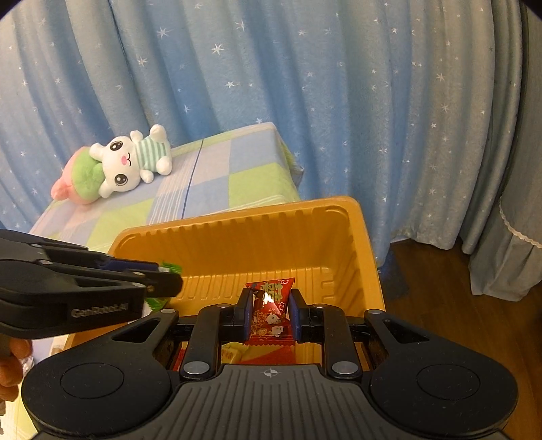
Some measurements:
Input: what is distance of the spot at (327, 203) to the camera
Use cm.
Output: 21.9
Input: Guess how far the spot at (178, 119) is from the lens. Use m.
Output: 0.641
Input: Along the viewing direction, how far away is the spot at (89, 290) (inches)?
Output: 3.3
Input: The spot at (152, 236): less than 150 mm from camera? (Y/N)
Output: N
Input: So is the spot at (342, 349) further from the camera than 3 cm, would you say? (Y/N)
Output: Y
